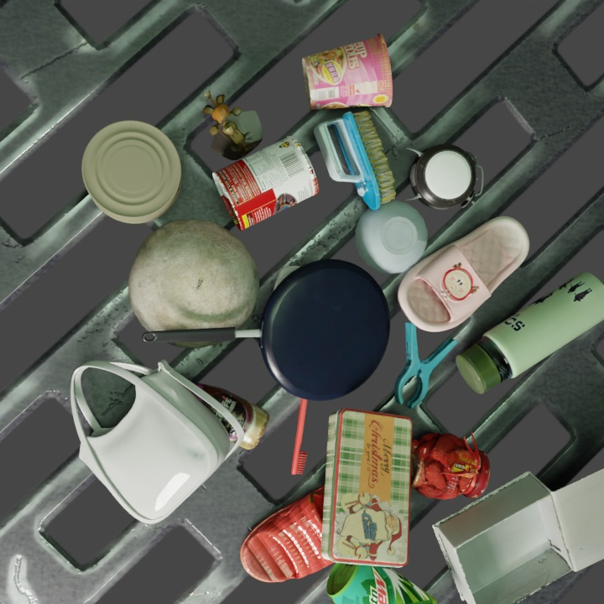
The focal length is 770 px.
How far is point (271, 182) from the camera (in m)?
0.986
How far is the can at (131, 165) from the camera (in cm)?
100.6
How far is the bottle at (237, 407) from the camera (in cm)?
104.3
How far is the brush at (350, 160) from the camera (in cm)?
106.0
